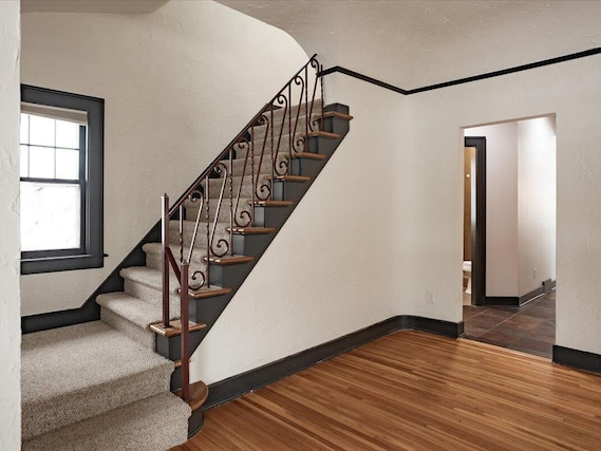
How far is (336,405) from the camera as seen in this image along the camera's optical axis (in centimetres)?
278

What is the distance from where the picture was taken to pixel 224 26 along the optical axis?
4491 millimetres

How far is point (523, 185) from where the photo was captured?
5.58 meters

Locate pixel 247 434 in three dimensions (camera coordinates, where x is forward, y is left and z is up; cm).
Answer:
(243, 32, -128)

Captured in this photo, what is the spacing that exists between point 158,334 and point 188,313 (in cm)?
25

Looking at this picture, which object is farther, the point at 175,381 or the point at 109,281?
the point at 109,281

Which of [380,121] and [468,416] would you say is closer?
[468,416]

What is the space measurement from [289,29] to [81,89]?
1860 mm

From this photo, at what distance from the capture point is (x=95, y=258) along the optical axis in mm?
3536

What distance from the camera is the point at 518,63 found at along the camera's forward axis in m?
3.68

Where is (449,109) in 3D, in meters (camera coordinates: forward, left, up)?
(4.21, -1.58, 1.23)

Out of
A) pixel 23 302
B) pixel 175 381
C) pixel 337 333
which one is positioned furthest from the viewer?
pixel 337 333

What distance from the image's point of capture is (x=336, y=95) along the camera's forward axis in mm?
3791

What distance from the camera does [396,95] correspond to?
174 inches

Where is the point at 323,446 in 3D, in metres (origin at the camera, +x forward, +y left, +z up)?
(2.31, -0.14, -1.28)

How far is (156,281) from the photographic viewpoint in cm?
312

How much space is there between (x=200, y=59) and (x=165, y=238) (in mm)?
2437

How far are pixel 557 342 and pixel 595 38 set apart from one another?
8.48 ft

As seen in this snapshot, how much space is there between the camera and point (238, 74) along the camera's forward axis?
15.2 feet

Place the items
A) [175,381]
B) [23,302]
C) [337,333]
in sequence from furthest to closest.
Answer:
[337,333]
[23,302]
[175,381]

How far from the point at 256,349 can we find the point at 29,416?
4.79 feet

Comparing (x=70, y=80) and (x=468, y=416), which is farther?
(x=70, y=80)

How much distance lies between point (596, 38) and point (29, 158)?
186 inches
